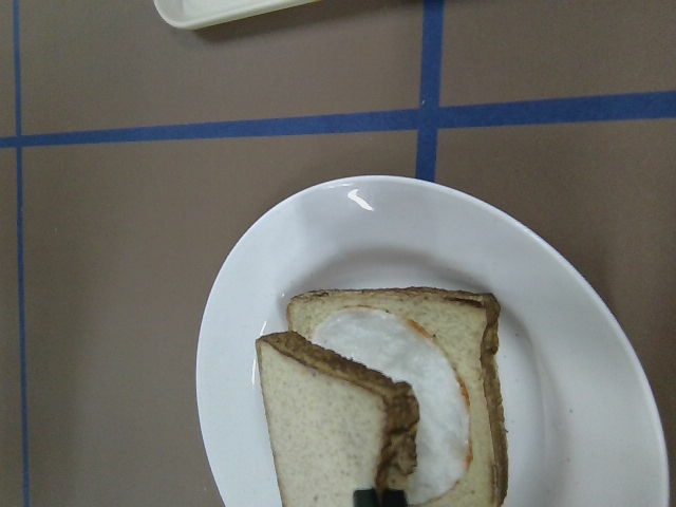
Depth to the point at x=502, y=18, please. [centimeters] 21.3 centimeters.
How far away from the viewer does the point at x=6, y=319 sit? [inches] 18.8 inches.
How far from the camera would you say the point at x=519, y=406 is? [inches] 8.3 inches.
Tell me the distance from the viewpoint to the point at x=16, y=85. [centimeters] 44.6 centimeters.
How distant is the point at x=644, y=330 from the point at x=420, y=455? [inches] 4.1 inches.
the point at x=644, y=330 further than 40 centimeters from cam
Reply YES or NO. NO.
